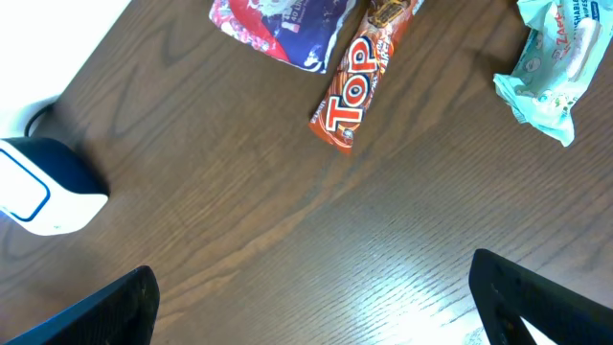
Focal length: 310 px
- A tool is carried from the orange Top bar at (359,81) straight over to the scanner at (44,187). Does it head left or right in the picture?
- Left.
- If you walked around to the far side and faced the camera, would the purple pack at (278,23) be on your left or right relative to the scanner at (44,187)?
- Left.
